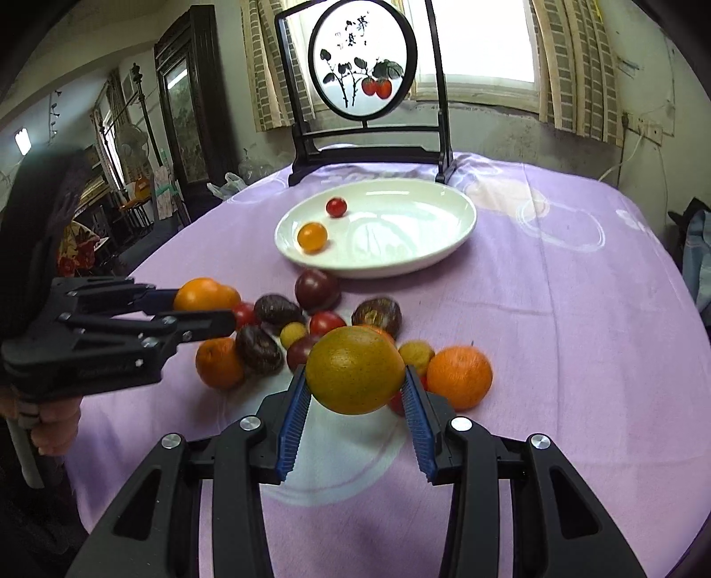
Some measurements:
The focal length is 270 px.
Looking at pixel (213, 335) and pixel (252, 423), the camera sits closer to pixel (252, 423).
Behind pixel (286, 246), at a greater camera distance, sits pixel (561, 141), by 37.4 cm.
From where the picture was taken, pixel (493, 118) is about 79.3 cm away.
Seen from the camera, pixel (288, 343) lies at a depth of 21.6 cm.
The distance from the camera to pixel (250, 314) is 24.4 cm.
